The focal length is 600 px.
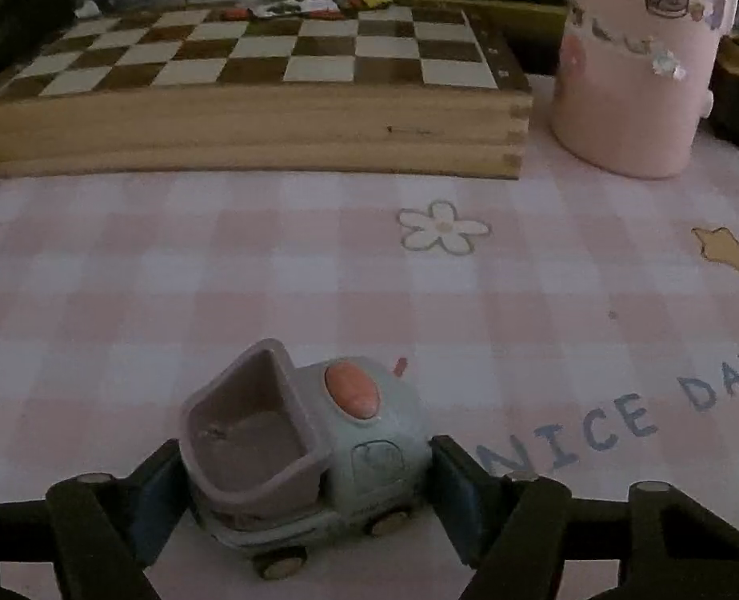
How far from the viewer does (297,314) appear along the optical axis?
0.209 meters

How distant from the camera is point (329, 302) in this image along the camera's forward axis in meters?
0.214

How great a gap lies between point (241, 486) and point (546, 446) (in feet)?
0.318

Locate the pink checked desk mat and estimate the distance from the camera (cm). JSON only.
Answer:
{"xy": [231, 266], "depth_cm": 22.7}

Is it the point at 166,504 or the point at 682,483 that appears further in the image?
the point at 682,483

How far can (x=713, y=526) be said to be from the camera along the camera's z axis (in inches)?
3.07

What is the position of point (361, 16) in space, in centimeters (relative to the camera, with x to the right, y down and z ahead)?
(-0.2, -16.1, 31.4)

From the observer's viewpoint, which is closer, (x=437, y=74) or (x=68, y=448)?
(x=68, y=448)

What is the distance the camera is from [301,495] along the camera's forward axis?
120 mm

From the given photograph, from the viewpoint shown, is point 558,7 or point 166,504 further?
point 558,7

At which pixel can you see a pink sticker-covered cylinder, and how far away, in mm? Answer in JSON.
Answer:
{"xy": [643, 26], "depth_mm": 236}

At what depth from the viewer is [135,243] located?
0.774 feet

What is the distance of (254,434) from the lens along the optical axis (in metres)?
0.128

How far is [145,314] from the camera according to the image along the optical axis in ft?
0.679

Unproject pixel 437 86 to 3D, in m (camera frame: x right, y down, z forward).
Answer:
(0.031, -0.092, 0.248)

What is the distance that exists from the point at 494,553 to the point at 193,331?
0.492ft

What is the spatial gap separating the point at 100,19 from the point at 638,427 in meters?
0.381

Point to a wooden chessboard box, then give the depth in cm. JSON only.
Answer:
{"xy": [247, 98], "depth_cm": 24.9}

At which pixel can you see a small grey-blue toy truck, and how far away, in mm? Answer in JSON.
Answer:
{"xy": [303, 458], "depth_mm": 116}

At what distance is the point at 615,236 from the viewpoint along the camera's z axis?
250 mm

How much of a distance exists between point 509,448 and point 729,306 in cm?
12.6
